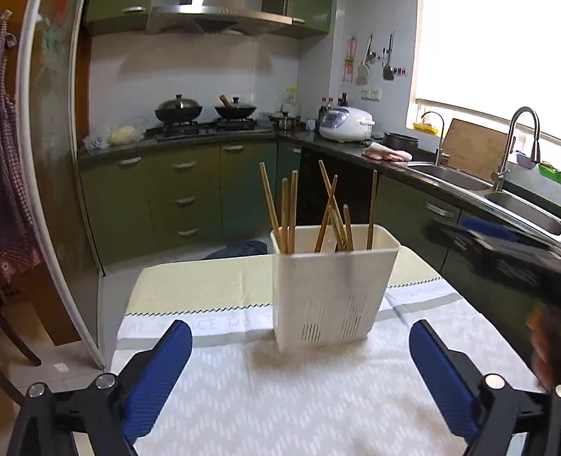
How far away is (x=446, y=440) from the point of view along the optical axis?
206 mm

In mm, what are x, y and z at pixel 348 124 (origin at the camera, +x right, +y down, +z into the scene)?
(378, -596, 1480)

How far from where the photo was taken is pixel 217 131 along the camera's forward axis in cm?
167.0

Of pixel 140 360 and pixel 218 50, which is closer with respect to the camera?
pixel 140 360

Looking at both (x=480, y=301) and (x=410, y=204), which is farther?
(x=410, y=204)

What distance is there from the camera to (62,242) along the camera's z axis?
901mm

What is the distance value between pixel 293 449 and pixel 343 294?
0.607 ft

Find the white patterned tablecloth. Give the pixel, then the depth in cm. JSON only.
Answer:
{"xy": [302, 426], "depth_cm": 24.5}

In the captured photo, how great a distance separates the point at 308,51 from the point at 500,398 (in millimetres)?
2529

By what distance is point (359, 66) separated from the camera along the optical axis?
1714mm

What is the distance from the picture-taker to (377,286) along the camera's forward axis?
0.31m

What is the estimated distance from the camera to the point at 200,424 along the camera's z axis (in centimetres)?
23.9

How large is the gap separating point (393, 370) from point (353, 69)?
2.04 m

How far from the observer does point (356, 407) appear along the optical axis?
0.27m

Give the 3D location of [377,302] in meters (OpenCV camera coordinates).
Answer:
(0.123, 0.093, 0.329)

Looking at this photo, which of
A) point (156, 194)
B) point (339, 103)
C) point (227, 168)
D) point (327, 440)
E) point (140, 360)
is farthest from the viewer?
point (339, 103)

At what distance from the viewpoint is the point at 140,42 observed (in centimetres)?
149.2

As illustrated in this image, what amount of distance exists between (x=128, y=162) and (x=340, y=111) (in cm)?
124.8
